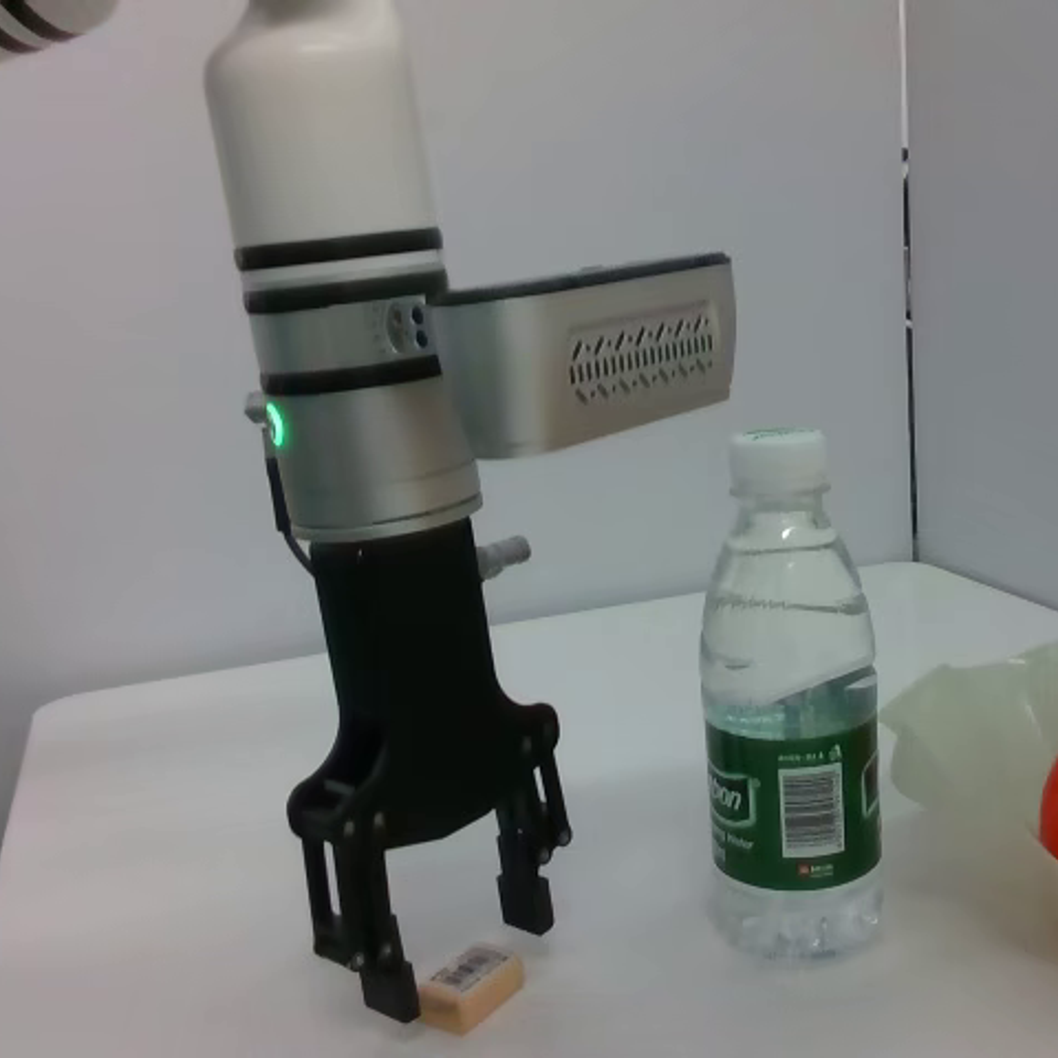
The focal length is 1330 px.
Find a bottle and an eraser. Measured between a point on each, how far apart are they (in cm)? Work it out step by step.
Bottle: pixel (792, 702), depth ≈ 43.1 cm
Eraser: pixel (472, 984), depth ≈ 43.3 cm
Gap across the image ≈ 13.7 cm
Depth gap = 43.3 - 43.1 = 0.2 cm
Total distance = sqrt(gap across the image^2 + depth gap^2) = sqrt(13.7^2 + 0.2^2) = 13.7 cm
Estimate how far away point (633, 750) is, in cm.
66.1
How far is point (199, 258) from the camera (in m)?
0.80
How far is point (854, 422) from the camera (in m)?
0.97
